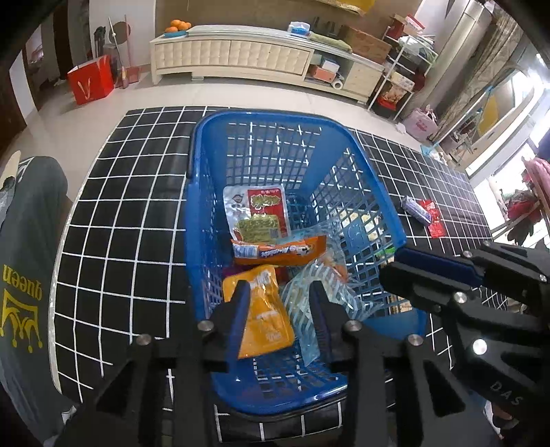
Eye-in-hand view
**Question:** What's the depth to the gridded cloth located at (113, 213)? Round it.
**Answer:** Around 0.24 m

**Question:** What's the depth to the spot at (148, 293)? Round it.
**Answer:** Around 0.21 m

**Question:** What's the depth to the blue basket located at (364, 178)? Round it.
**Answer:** Around 0.20 m

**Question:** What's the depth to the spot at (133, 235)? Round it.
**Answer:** Around 0.24 m

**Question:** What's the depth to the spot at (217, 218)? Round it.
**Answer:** Around 0.27 m

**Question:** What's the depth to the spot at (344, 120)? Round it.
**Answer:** Around 1.27 m

